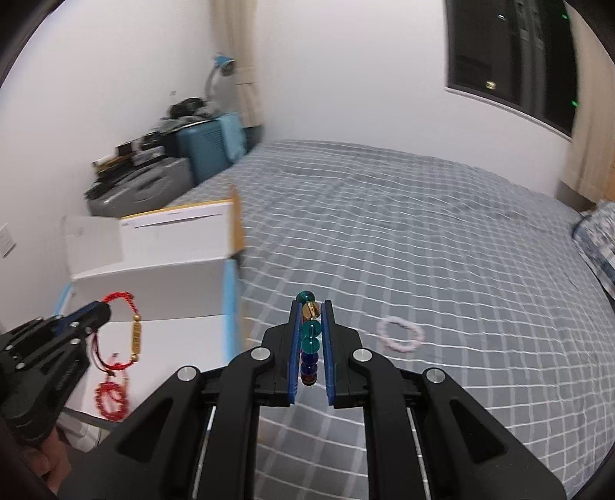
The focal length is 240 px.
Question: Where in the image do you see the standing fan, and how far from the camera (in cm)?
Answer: Standing fan not visible

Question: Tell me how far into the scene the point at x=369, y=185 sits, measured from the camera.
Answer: 84.8 cm

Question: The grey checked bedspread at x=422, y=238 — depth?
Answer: 59.4 cm

